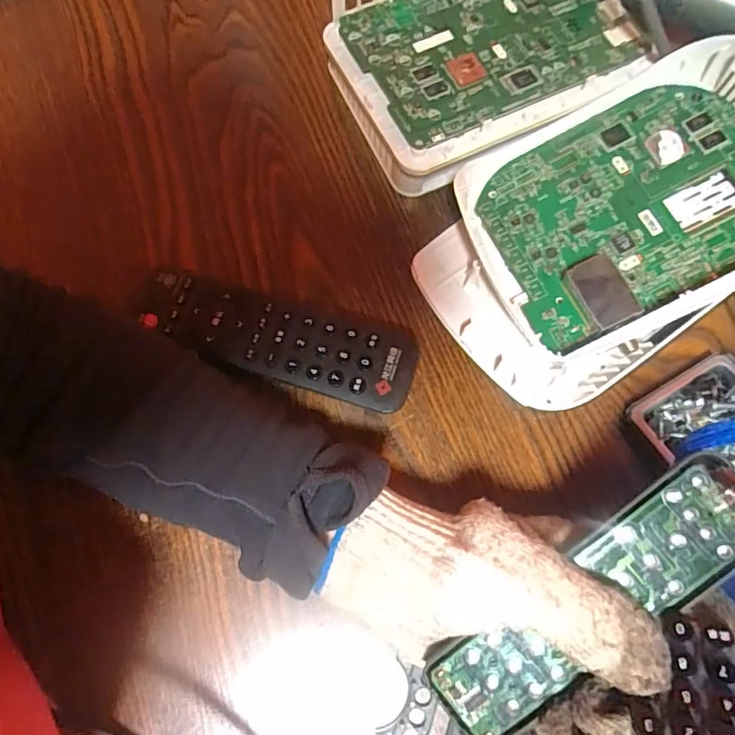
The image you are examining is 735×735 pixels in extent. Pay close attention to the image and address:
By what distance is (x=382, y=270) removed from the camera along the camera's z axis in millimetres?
320

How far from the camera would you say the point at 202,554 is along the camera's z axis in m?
0.278

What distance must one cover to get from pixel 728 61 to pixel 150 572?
405 millimetres

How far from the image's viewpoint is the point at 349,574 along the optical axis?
23.3cm

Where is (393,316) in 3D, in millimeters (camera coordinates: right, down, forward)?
(15, -30, 312)

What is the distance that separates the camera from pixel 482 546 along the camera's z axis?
0.713ft

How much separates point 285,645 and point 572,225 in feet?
0.885

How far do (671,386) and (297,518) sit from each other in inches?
8.37

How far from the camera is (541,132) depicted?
305 millimetres

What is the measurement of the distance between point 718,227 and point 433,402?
0.176 metres

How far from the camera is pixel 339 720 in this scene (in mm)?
266

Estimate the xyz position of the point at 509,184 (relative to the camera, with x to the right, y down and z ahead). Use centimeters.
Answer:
(8.1, -10.5, 30.6)

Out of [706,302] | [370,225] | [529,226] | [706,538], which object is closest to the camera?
[706,538]

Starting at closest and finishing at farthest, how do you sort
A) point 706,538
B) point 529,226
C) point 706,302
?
1. point 706,538
2. point 706,302
3. point 529,226

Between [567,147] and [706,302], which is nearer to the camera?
[706,302]

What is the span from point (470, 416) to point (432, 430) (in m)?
0.023

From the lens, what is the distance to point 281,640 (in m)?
0.270

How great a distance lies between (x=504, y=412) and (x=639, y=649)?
0.129m

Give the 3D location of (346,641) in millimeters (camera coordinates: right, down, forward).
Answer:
(-11, 141, 273)

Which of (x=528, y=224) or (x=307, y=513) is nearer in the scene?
(x=307, y=513)

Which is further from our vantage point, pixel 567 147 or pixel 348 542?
pixel 567 147

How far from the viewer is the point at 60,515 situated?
287 millimetres

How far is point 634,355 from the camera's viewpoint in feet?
0.903
